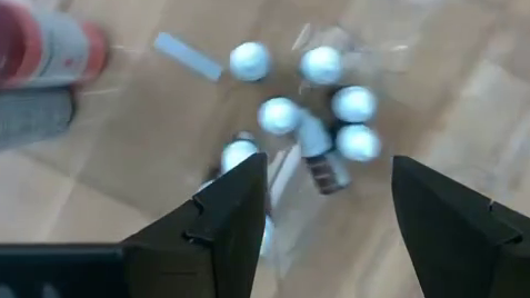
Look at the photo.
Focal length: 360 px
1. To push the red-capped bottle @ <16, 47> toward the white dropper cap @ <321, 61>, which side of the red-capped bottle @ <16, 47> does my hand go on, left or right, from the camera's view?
Left
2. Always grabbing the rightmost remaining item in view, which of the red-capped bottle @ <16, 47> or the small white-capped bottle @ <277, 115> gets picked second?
The red-capped bottle
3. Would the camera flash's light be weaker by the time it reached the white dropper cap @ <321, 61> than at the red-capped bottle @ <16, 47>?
Yes
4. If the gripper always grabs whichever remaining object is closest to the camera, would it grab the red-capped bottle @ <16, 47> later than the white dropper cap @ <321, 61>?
No
